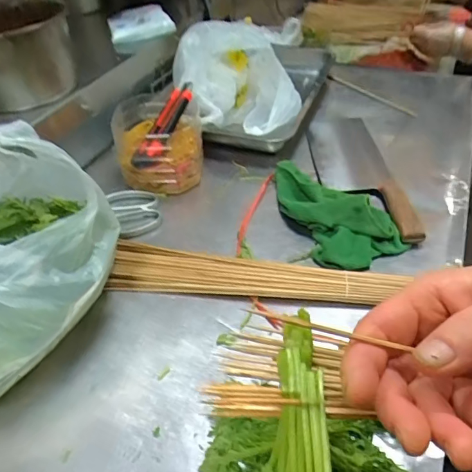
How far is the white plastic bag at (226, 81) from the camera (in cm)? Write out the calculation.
Edges: (172, 80), (291, 81)
Real span ≈ 21.3 cm
Span in the image = √((291 − 172)² + (81 − 80)²) = 119 px
Focal length ≈ 440 px
Depth = focal length × real span / span in the image = 440 × 21.3 / 119 = 78.8 cm
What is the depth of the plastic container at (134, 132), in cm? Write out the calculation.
Edges: (156, 94), (156, 194)
Real span ≈ 16.1 cm
Span in the image = 194 − 94 = 100 px
Depth = focal length × real span / span in the image = 440 × 16.1 / 100 = 70.8 cm
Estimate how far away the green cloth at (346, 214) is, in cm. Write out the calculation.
Edges: (275, 188), (409, 247)
Real span ≈ 20.3 cm
Span in the image = √((409 − 275)² + (247 − 188)²) = 146 px
Depth = focal length × real span / span in the image = 440 × 20.3 / 146 = 61.2 cm
